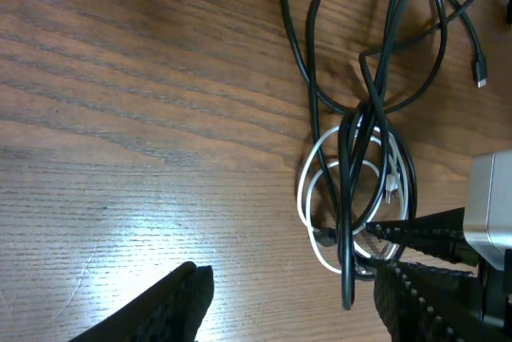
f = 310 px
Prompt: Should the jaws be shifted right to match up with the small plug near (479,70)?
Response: Yes

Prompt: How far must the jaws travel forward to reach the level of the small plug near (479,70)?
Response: Approximately 22.0 centimetres

